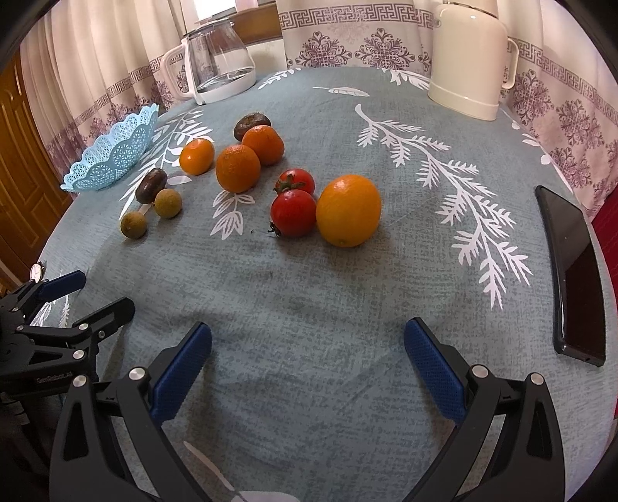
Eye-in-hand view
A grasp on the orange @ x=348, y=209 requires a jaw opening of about four centimetres.
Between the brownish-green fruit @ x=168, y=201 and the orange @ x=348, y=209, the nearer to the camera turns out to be the orange.
